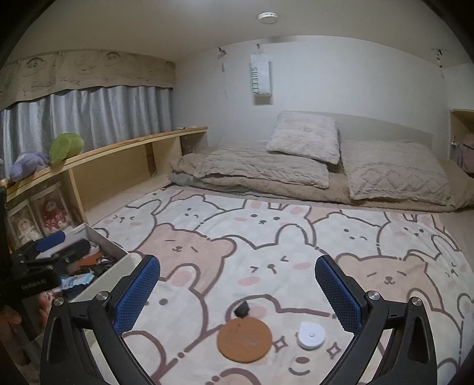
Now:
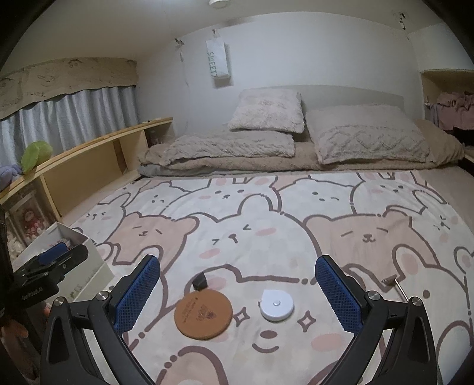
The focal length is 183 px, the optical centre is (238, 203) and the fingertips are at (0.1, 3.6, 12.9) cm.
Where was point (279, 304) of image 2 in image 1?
[314, 335]
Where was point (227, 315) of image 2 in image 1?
[267, 342]
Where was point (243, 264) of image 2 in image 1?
[282, 296]
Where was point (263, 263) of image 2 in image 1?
[300, 296]
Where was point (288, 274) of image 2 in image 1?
[320, 309]
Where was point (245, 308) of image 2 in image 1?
[283, 336]
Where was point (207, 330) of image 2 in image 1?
[249, 354]
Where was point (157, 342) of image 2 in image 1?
[198, 363]
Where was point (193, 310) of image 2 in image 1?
[235, 336]
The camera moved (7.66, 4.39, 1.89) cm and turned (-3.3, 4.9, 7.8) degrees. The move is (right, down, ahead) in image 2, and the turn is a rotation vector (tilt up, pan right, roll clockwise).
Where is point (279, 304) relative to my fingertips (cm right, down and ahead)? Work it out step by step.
Match in image 1: (314, 335)
Lens distortion: too large to triangulate
Depth ≈ 23.8 cm
Right of the camera ≈ 6.0 cm
Down from the camera ≈ 15.0 cm
Offset = (right, down, depth) − fingertips = (6.0, 15.0, 23.8) − (0.1, 3.6, 12.9) = (5.9, 11.4, 10.9) cm
Is that point where the fingertips would close? no
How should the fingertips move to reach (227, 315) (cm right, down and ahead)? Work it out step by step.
Match in image 1: (267, 342)
Lens distortion: too large to triangulate
Depth ≈ 24.1 cm
Right of the camera ≈ -1.7 cm
Down from the camera ≈ 16.9 cm
Offset = (right, down, depth) − fingertips = (-1.7, 16.9, 24.1) − (0.1, 3.6, 12.9) = (-1.8, 13.3, 11.2) cm
Is that point where the fingertips would close? no
